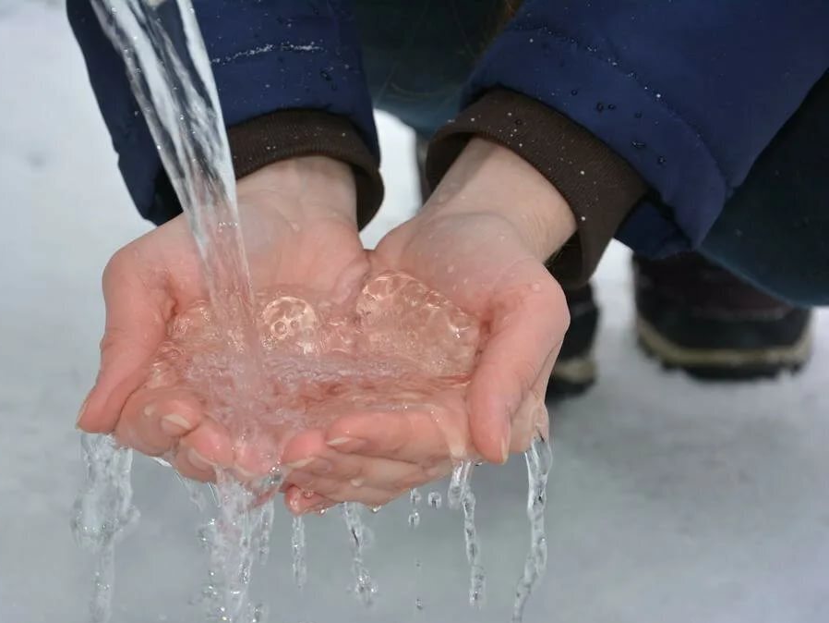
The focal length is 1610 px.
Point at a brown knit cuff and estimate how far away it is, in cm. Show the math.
Position in the image: (558, 163)
Edges: (469, 106), (620, 224)
Apparent size = √((620 - 469)² + (224 - 106)²) = 192 px
Actual size ≈ 8.6 cm
Distance = focal length · actual size / apparent size = 1610 · 8.6 / 192 = 72.1 cm
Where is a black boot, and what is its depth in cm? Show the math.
Position in the image: (715, 322)
Edges: (636, 291), (808, 356)
Apparent size = √((808 - 636)² + (356 - 291)²) = 184 px
Actual size ≈ 11.1 cm
Distance = focal length · actual size / apparent size = 1610 · 11.1 / 184 = 97.1 cm
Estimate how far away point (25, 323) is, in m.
1.023
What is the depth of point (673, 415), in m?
0.946
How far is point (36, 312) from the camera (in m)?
1.034
